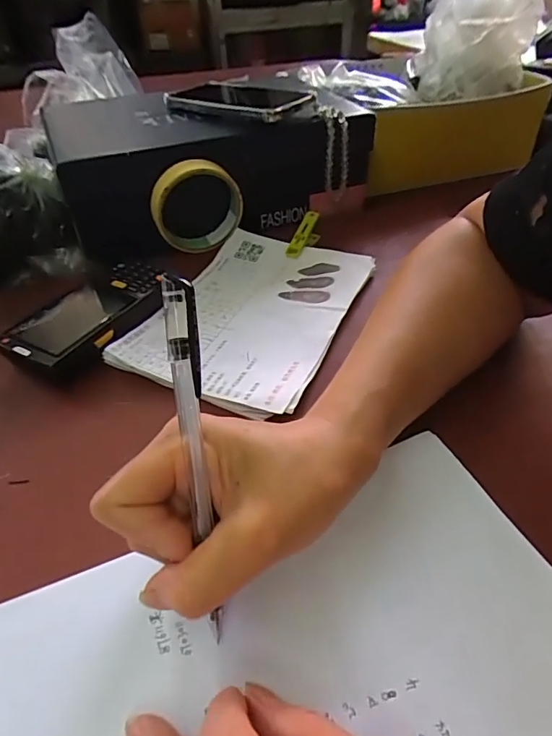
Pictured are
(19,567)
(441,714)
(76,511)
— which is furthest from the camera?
(76,511)

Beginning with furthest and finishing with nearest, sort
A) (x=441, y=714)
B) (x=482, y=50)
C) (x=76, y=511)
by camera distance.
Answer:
(x=482, y=50)
(x=76, y=511)
(x=441, y=714)

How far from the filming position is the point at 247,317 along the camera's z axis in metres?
0.390

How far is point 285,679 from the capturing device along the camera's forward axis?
0.205 meters

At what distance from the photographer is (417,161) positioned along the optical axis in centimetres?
55.7

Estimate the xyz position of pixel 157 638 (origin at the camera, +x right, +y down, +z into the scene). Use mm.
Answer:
(-55, 126, 218)

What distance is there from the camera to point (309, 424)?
0.241m

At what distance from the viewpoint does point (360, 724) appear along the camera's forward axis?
0.630 feet

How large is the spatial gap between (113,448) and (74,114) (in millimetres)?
432

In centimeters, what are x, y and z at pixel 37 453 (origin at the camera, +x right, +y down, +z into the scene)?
(-15.5, 5.6, 30.5)

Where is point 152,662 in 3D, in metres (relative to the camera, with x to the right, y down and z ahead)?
(-0.056, 0.133, 0.211)

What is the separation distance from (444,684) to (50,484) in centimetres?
23.8

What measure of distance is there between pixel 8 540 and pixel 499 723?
253 mm

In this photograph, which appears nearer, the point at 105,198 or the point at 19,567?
the point at 19,567

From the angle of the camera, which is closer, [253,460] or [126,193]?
[253,460]

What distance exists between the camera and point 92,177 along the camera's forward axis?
1.386 feet

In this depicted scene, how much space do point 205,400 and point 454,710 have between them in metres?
0.219

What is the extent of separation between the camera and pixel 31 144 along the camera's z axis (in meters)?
0.575

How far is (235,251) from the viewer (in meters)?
0.464

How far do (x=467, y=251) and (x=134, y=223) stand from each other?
329 millimetres

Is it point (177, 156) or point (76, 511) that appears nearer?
point (76, 511)

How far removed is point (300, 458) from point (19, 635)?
0.157m

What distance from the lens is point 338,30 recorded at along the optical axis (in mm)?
2043
